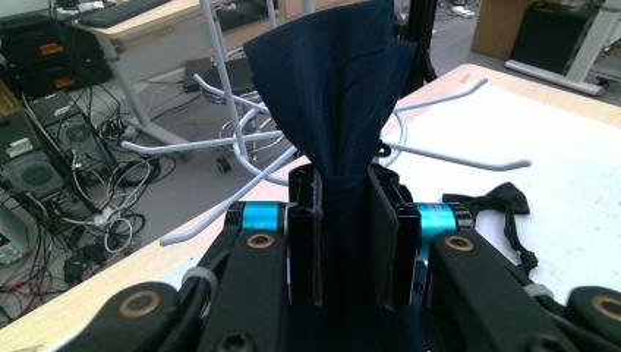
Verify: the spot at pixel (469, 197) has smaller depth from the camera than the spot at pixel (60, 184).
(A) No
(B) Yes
B
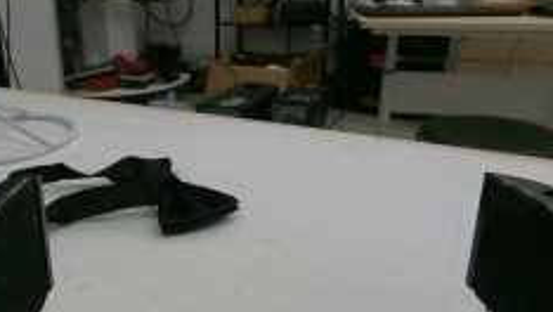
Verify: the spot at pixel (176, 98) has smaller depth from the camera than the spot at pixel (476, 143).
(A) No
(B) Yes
A
